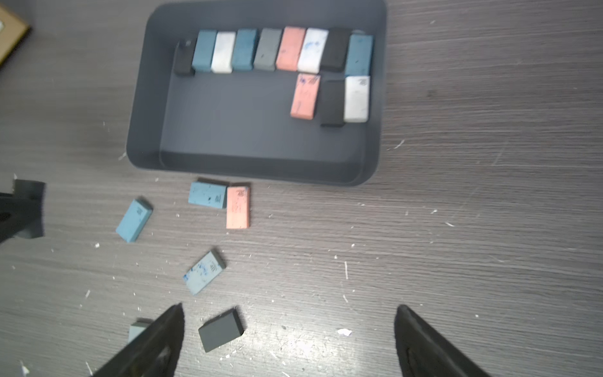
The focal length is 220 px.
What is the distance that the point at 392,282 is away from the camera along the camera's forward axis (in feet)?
0.723

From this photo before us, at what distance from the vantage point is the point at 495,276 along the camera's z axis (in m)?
0.210

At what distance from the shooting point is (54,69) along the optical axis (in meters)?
0.311

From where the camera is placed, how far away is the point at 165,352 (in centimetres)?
8.1

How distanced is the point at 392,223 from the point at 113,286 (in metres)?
0.339

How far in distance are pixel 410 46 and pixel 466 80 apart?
0.067 m

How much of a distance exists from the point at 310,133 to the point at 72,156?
1.085ft

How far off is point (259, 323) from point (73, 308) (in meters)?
0.246

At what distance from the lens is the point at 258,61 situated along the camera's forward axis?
25.3 cm

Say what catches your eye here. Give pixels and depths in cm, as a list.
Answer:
- grey eraser (221,329): 22.7 cm

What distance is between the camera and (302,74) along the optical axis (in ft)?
0.803

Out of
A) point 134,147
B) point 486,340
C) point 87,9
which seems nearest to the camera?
point 486,340

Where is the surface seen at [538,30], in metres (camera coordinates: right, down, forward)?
(0.241, -0.150, 0.232)

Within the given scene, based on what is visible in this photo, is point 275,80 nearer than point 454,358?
No

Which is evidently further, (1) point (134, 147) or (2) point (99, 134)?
(2) point (99, 134)

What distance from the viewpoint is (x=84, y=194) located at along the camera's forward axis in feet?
0.918

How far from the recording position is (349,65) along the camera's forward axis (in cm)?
24.0

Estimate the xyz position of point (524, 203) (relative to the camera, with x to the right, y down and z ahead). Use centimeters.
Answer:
(21.2, 1.4, 21.5)
